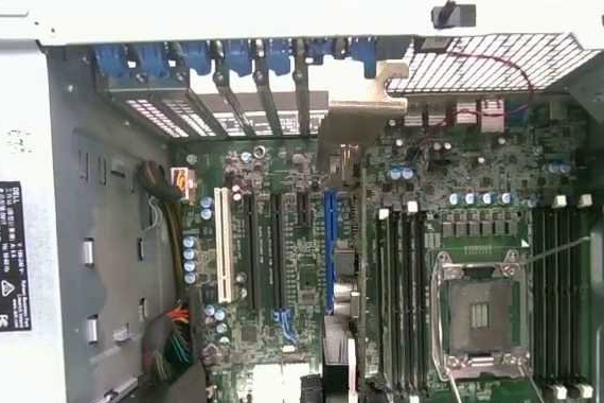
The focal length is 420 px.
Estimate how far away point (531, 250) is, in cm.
33.0
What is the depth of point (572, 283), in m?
0.328
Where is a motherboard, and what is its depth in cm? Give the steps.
Position in the image: (466, 216)
Edges: (202, 296), (587, 281)
Span in the image = sqrt((587 - 202)**2 + (296 - 281)**2) = 385 px
Physical span ~ 30.5 cm
Distance = focal length * physical span / span in the image = 420 * 30.5 / 385 = 33.3 cm
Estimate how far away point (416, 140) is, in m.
0.322
